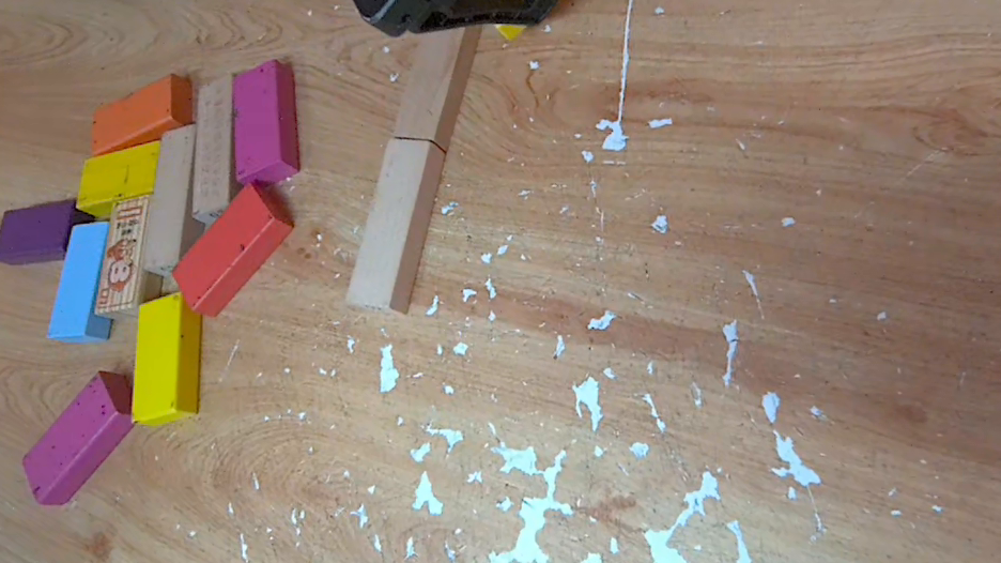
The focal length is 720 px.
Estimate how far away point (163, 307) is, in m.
0.369
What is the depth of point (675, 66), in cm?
31.8
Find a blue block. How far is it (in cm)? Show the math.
Position in the image: (76, 325)
Opposite edges: (79, 225), (79, 341)
Span in pixels = 341 - 225 = 116 px
Real span ≈ 6.4 cm
Distance = focal length * real span / span in pixels = 720 * 6.4 / 116 = 39.7 cm
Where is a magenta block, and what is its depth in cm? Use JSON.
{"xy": [90, 427], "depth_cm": 36.2}
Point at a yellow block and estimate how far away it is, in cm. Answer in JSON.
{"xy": [169, 325], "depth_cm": 36.4}
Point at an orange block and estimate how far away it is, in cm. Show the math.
Position in the image: (148, 111)
Opposite edges: (92, 140), (192, 93)
Span in pixels = sqrt((192 - 92)^2 + (140 - 93)^2) = 110 px
Real span ≈ 6.9 cm
Distance = focal length * real span / span in pixels = 720 * 6.9 / 110 = 45.2 cm
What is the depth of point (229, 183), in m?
0.378
